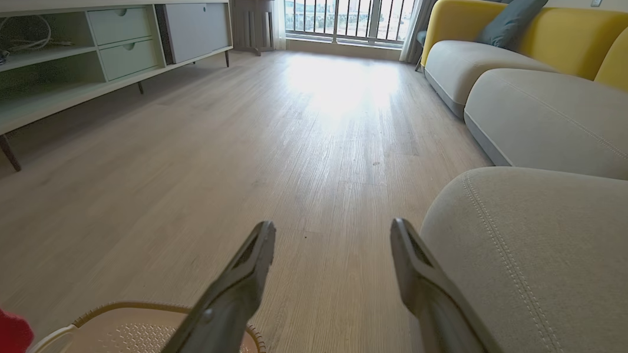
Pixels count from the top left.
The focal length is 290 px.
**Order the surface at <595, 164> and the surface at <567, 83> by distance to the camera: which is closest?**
The surface at <595, 164>.

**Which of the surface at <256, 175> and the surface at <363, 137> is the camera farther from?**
The surface at <363, 137>.

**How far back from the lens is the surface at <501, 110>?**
44.3 inches.

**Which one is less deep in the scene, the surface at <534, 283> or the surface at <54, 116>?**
The surface at <534, 283>.

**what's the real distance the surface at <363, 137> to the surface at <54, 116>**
62.2 inches.

